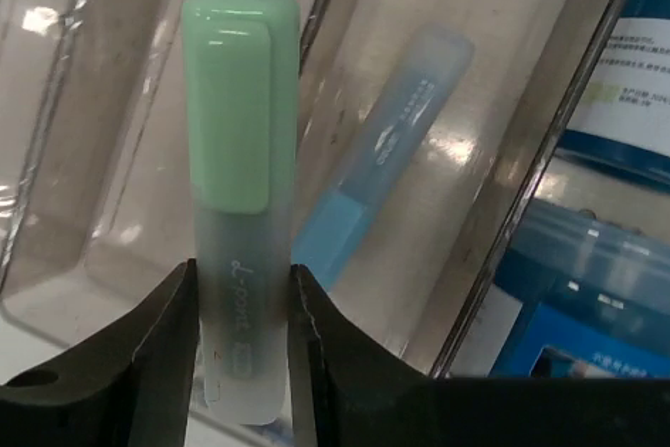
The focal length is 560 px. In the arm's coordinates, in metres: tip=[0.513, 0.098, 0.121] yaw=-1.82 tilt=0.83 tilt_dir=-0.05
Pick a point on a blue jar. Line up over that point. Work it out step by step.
Blue jar: pixel (645, 125)
Spot straight below the gripper: (245, 277)
Offset right in the picture ~ 0.108 m
Offset up in the picture ~ 0.042 m
Picture right, in the arm's axes = (cos(yaw), sin(yaw)) = (cos(-1.82), sin(-1.82)) = (-0.247, -0.969)
Picture up, in the arm's axes = (-sin(yaw), cos(yaw)) = (0.969, -0.247)
Move = offset right * picture right + offset up * picture up = 0.108 * (-0.247, -0.969) + 0.042 * (0.969, -0.247) = (0.014, -0.115) m
Goal = tip + move = (0.513, 0.098) + (0.014, -0.115) = (0.527, -0.017) m
Distance to move = sqrt(0.014**2 + (-0.115)**2) = 0.116 m
Lined up before the move (within 0.02 m)? 0.116 >= 0.02, so no
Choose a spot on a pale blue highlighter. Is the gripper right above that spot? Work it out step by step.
Pale blue highlighter: pixel (436, 58)
Spot straight below the gripper: (245, 277)
Offset right in the picture ~ 0.055 m
Offset up in the picture ~ 0.074 m
Picture right, in the arm's axes = (cos(yaw), sin(yaw)) = (cos(-1.82), sin(-1.82)) = (-0.247, -0.969)
Picture up, in the arm's axes = (-sin(yaw), cos(yaw)) = (0.969, -0.247)
Move = offset right * picture right + offset up * picture up = 0.055 * (-0.247, -0.969) + 0.074 * (0.969, -0.247) = (0.058, -0.072) m
Goal = tip + move = (0.513, 0.098) + (0.058, -0.072) = (0.571, 0.026) m
Distance to move = sqrt(0.058**2 + (-0.072)**2) = 0.092 m
Lined up (within 0.02 m)? 0.092 >= 0.02, so no
